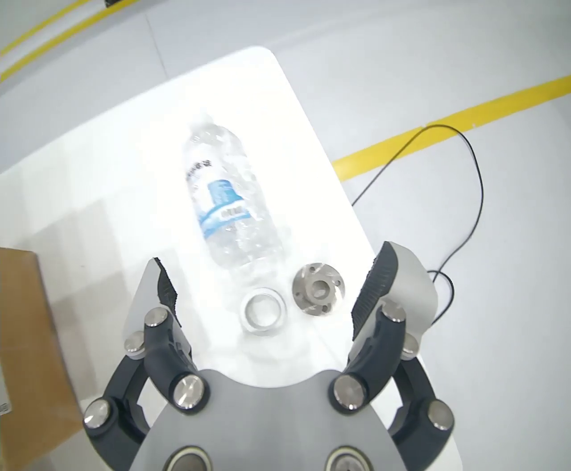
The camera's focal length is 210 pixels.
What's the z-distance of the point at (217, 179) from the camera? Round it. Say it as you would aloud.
Twenty centimetres.
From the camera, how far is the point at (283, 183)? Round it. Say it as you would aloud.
Twenty-six centimetres.
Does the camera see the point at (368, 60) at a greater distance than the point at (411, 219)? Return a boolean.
True
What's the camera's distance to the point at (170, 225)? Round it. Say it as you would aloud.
Twenty-six centimetres.
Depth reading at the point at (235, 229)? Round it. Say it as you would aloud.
Nineteen centimetres.
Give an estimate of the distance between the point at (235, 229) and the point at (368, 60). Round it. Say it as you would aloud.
One hundred twenty centimetres.
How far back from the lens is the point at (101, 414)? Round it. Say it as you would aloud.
Six centimetres.
